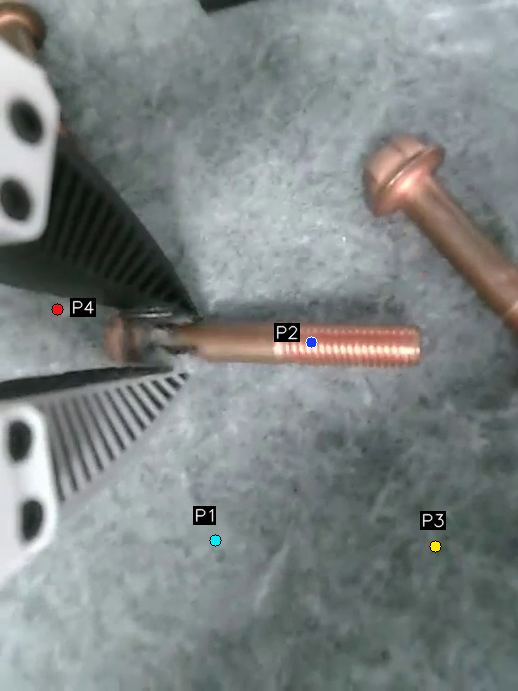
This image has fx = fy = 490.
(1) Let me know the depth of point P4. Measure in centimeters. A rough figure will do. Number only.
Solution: 14
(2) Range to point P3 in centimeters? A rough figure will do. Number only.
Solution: 10
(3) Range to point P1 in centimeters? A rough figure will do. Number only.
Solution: 12
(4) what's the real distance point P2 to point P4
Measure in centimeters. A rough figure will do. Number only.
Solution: 8
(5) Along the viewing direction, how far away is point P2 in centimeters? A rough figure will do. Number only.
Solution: 11
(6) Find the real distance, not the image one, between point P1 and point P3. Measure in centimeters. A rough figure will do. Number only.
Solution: 5
